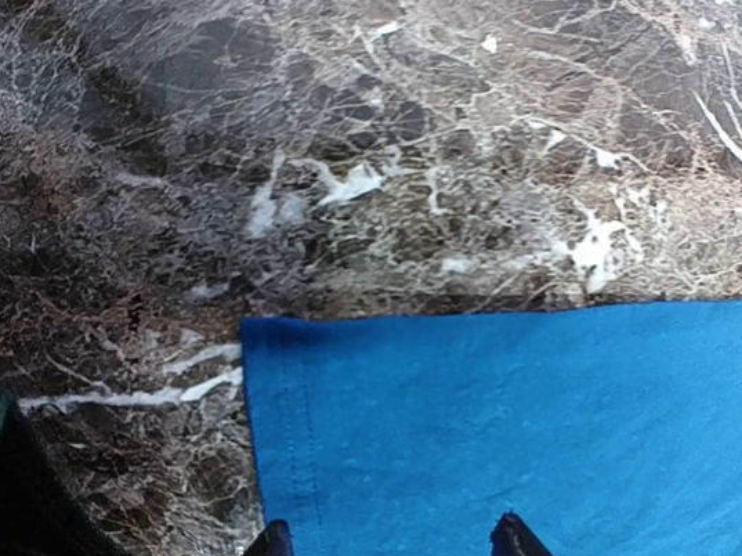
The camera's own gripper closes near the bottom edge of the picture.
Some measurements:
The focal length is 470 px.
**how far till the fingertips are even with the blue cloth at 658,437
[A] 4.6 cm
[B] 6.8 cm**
[B] 6.8 cm

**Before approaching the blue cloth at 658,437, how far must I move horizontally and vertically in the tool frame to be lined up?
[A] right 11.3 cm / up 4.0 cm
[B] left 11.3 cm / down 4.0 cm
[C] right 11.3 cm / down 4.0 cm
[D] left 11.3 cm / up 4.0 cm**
[C] right 11.3 cm / down 4.0 cm

